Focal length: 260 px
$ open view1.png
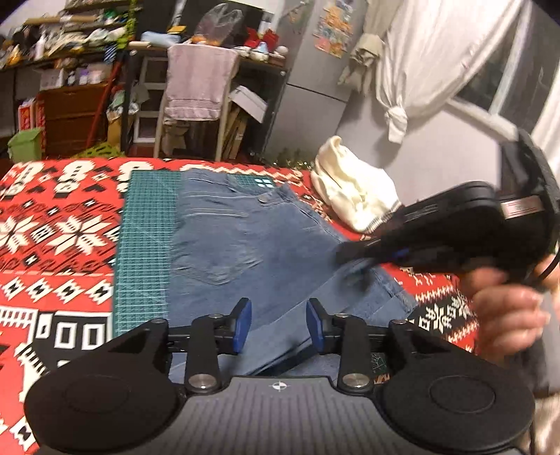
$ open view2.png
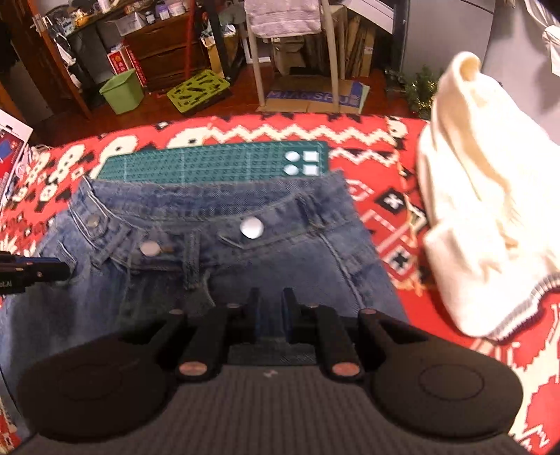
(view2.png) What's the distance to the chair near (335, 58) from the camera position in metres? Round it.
0.84 m.
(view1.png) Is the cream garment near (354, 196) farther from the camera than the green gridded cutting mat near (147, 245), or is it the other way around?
The cream garment.
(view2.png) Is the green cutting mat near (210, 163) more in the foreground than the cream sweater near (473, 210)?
Nope.
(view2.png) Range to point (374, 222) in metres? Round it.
0.21 m.
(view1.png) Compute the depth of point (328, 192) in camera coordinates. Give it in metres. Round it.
0.53 m.
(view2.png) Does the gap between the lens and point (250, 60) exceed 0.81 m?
Yep.
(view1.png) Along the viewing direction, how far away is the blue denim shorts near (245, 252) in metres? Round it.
0.35 m.
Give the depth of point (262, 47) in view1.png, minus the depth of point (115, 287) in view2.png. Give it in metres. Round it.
1.13 m.
